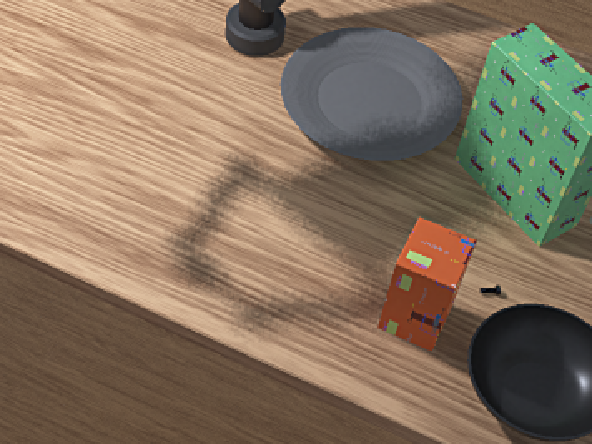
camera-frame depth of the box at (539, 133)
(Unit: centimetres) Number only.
119.7
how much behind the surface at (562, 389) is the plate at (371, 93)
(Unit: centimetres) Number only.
24.2
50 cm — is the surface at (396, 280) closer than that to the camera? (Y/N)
N
